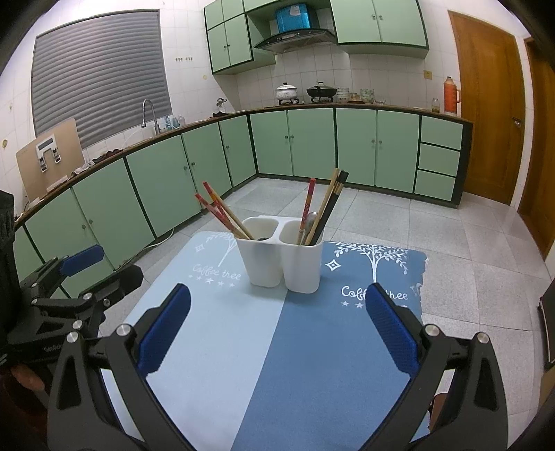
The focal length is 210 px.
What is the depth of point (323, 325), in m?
0.327
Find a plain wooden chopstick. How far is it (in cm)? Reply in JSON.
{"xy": [336, 171], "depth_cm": 33.2}
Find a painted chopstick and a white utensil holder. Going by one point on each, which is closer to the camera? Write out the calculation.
Painted chopstick: pixel (222, 204), depth ≈ 32.9 cm
White utensil holder: pixel (274, 257), depth ≈ 36.3 cm
Compare the depths: 32.9 < 36.3
Closer to the camera: painted chopstick
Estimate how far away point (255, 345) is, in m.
0.311
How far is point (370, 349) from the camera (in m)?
0.273
